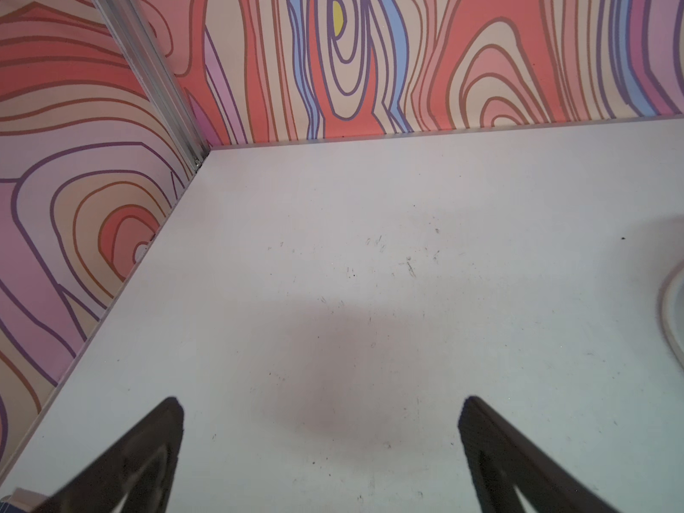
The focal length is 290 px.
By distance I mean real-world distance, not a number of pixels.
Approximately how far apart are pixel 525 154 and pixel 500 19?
14.5 cm

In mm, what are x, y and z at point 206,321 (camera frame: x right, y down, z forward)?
(-131, 58, 268)

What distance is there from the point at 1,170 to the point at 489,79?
545mm

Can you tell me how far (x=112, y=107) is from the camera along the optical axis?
0.349 m

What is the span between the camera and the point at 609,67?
0.360m

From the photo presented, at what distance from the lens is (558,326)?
0.757 ft

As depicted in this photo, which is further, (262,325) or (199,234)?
(199,234)

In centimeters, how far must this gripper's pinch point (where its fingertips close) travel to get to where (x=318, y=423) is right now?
13.0

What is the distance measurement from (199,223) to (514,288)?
0.347 m

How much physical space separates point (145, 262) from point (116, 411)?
15.6 centimetres

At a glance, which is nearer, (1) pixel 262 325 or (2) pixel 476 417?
(2) pixel 476 417

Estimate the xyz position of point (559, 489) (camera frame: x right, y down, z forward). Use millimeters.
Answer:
(42, 43, 61)

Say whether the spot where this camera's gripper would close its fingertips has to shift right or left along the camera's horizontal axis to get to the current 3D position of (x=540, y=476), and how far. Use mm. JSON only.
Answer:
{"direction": "right", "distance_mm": 49}

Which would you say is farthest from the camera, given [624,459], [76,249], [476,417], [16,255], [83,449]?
[76,249]

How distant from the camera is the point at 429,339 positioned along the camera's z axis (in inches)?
9.25

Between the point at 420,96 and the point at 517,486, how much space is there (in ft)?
1.396

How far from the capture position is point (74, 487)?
2.37 inches

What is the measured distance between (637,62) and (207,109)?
1.862ft

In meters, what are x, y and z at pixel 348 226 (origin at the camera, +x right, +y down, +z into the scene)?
(0.006, -0.031, 0.318)

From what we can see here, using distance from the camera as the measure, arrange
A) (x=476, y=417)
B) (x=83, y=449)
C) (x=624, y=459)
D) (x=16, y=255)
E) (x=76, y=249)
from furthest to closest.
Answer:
1. (x=76, y=249)
2. (x=16, y=255)
3. (x=83, y=449)
4. (x=624, y=459)
5. (x=476, y=417)

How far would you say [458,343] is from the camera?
23.1 centimetres

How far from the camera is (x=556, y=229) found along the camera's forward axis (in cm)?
28.3

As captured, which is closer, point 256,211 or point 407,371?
point 407,371

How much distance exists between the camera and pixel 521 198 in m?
0.311

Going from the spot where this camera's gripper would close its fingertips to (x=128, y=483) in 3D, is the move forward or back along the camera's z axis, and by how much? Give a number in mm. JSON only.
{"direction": "back", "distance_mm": 22}

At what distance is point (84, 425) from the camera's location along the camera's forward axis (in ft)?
0.733

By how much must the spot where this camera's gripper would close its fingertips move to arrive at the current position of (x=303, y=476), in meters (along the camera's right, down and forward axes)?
(-0.018, 0.087, 0.096)
